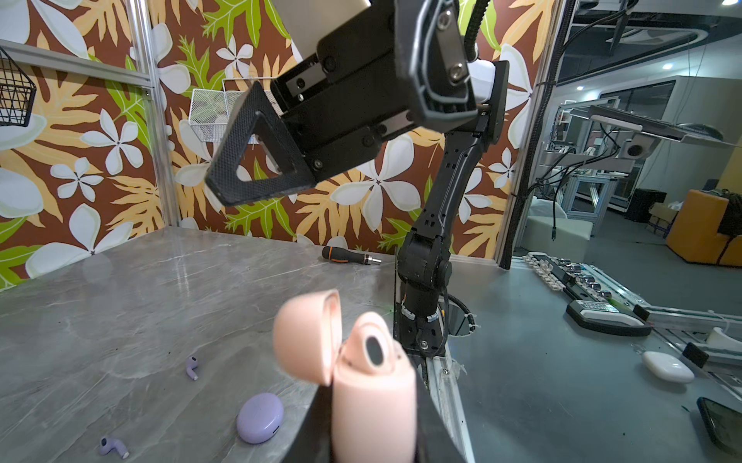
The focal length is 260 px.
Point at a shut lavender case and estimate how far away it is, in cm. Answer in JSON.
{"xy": [260, 416], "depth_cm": 28.9}
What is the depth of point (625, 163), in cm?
61.6
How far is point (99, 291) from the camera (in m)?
0.493
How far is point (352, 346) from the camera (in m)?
0.066
